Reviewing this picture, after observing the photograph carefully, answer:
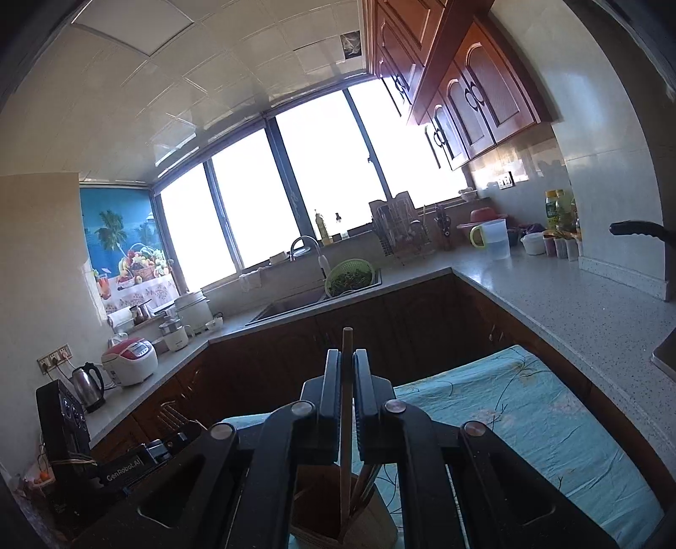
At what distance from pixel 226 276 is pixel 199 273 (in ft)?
1.092

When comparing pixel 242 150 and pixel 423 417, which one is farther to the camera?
pixel 242 150

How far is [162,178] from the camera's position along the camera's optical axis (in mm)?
1910

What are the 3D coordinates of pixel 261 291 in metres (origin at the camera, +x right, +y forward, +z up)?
(-0.612, 1.882, -0.016)

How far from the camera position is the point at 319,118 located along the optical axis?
1.715 meters

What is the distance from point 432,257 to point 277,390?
1.216 metres

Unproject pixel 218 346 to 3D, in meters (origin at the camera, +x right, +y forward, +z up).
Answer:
(-0.747, 1.397, -0.340)

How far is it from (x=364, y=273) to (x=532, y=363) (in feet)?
3.773

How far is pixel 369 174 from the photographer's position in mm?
1788

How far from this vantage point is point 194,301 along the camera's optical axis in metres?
1.673

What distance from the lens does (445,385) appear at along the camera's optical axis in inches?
18.94

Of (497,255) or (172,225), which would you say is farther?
(172,225)

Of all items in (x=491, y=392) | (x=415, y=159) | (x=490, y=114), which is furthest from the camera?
(x=415, y=159)

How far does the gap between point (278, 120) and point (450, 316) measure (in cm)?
191.8

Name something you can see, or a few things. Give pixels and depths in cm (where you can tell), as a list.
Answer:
- holder [334,515]
- wooden chopstick [347,351]
- pan handle [634,230]
- grey counter [528,287]: 62.5 cm
- sink [296,304]

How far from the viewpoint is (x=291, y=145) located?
5.879ft

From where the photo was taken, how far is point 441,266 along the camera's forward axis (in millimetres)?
1215

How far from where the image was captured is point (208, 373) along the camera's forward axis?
1.322 m
